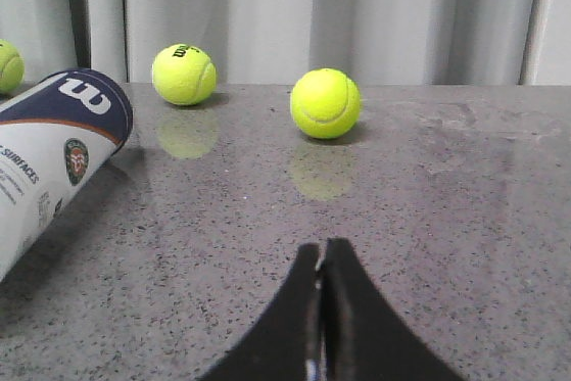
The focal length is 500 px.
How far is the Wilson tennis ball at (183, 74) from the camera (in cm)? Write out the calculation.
Actual size ≈ 6.7 cm
Edges: (152, 74), (217, 74)
Size in the image = 217 − 152 = 65 px
Depth = focal length × actual size ÷ size in the image = 500 × 6.7 ÷ 65 = 51.5 cm
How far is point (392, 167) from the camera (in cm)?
42.9
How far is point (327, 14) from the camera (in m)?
0.664
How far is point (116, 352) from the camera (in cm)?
22.4
